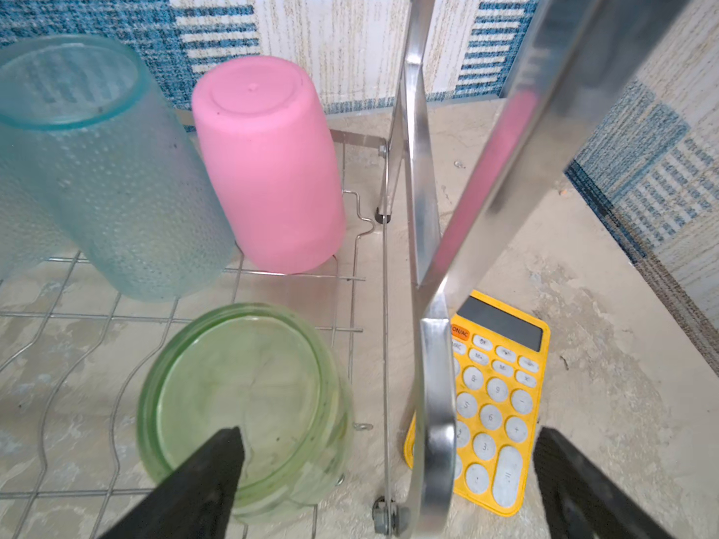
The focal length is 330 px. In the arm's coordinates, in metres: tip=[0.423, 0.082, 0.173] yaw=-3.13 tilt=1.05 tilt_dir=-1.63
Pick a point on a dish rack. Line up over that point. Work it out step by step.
Dish rack: at (582, 31)
Spot straight below the gripper: (356, 479)
Gap right in the picture ≈ 0.016 m
Gap up in the picture ≈ 0.039 m
Picture right, in the arm's axes = (cos(yaw), sin(yaw)) = (cos(-3.13), sin(-3.13)) = (-1.000, -0.012)
Picture up, in the arm's axes = (-sin(yaw), cos(yaw)) = (0.012, -1.000)
Move = gap right × picture right + gap up × picture up = 0.016 × (-1.000, -0.012) + 0.039 × (0.012, -1.000) = (-0.016, -0.039) m
Target = tip + move = (0.423, 0.082) + (-0.016, -0.039) = (0.407, 0.043) m
Distance to move = √((-0.016)² + (-0.039)²) = 0.042 m
Lined up to begin with (within 0.02 m)? 0.042 ≥ 0.02, so no
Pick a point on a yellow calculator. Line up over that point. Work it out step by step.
Yellow calculator: at (500, 339)
Spot straight below the gripper: (356, 479)
Gap right in the picture ≈ 0.112 m
Gap up in the picture ≈ 0.091 m
Picture right, in the arm's axes = (cos(yaw), sin(yaw)) = (cos(-3.13), sin(-3.13)) = (-1.000, -0.012)
Picture up, in the arm's axes = (-sin(yaw), cos(yaw)) = (0.012, -1.000)
Move = gap right × picture right + gap up × picture up = 0.112 × (-1.000, -0.012) + 0.091 × (0.012, -1.000) = (-0.111, -0.092) m
Target = tip + move = (0.423, 0.082) + (-0.111, -0.092) = (0.312, -0.010) m
Distance to move = √((-0.111)² + (-0.092)²) = 0.144 m
Lined up to begin with (within 0.02 m)? 0.144 ≥ 0.02, so no
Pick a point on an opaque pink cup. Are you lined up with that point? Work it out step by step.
Opaque pink cup: at (267, 145)
Spot straight below the gripper: (356, 479)
Gap right in the picture ≈ -0.055 m
Gap up in the picture ≈ 0.118 m
Picture right, in the arm's axes = (cos(yaw), sin(yaw)) = (cos(-3.13), sin(-3.13)) = (-1.000, -0.012)
Picture up, in the arm's axes = (-sin(yaw), cos(yaw)) = (0.012, -1.000)
Move = gap right × picture right + gap up × picture up = -0.055 × (-1.000, -0.012) + 0.118 × (0.012, -1.000) = (0.056, -0.117) m
Target = tip + move = (0.423, 0.082) + (0.056, -0.117) = (0.479, -0.035) m
Distance to move = √(0.056² + (-0.117)²) = 0.130 m
Lined up (within 0.02 m)? 0.130 ≥ 0.02, so no
